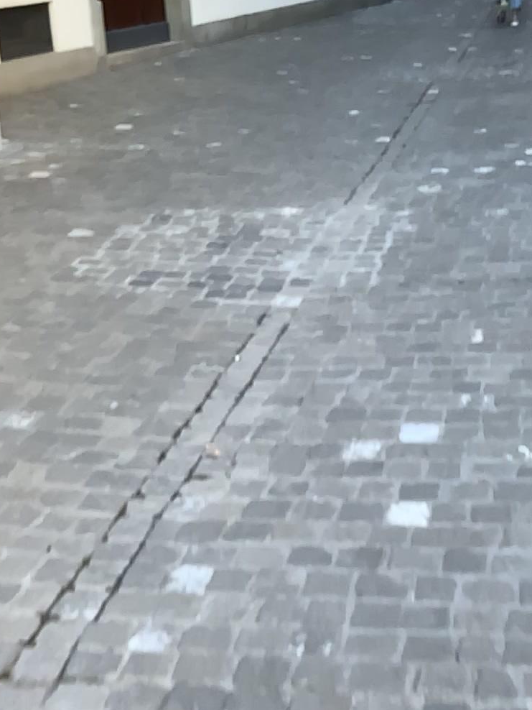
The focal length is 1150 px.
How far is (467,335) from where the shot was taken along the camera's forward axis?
12.1ft

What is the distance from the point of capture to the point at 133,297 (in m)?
4.27

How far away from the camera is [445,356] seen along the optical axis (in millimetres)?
3522

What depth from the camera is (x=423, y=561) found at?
7.91ft

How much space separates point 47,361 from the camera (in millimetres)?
3691

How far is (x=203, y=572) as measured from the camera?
8.06 feet

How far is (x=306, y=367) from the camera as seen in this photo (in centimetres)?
353

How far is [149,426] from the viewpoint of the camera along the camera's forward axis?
10.5ft

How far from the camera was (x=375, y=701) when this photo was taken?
1984 millimetres
